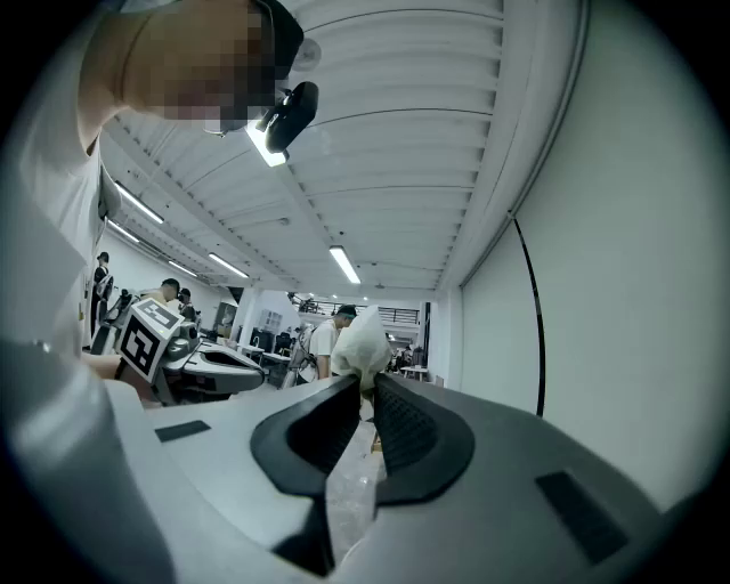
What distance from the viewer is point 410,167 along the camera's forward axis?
1.37m

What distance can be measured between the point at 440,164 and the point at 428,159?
0.13m

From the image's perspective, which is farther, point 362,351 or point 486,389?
point 486,389

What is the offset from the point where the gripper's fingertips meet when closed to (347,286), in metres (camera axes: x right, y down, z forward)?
(-0.494, -0.123, 4.251)

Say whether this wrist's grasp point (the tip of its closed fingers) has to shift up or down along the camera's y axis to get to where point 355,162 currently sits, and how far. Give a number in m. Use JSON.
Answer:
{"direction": "up", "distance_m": 1.253}

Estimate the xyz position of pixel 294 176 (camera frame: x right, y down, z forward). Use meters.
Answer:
(-0.786, -1.239, 1.594)

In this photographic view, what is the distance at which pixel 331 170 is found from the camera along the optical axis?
150.7 cm

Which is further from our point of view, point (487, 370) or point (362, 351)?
point (487, 370)

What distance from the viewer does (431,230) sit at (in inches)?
85.12

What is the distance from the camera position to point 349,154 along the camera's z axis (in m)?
1.33

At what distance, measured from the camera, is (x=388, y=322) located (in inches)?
205.20

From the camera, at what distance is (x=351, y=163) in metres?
1.42

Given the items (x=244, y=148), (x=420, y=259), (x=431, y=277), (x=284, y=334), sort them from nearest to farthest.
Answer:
(x=244, y=148) → (x=420, y=259) → (x=431, y=277) → (x=284, y=334)

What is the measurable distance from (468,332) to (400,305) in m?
2.89

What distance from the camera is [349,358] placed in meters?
0.11

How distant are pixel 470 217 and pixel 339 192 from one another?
1503 millimetres

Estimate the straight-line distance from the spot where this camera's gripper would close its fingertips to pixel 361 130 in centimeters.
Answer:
167.7

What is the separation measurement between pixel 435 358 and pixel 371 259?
256.7 centimetres

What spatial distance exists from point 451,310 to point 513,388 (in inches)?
70.07

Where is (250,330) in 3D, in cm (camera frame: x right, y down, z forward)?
(-347.2, 121.3, 447.4)

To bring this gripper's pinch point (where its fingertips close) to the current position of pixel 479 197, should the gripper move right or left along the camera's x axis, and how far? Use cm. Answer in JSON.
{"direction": "right", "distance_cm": 111.1}

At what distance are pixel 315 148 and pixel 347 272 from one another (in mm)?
1863

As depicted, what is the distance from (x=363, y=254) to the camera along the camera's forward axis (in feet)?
9.85

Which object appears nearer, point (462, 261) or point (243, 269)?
point (462, 261)

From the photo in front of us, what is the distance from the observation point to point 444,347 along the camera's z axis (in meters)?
2.90

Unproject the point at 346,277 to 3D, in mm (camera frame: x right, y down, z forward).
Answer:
(-485, -278, 3986)

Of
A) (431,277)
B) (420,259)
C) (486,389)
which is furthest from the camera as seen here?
(431,277)
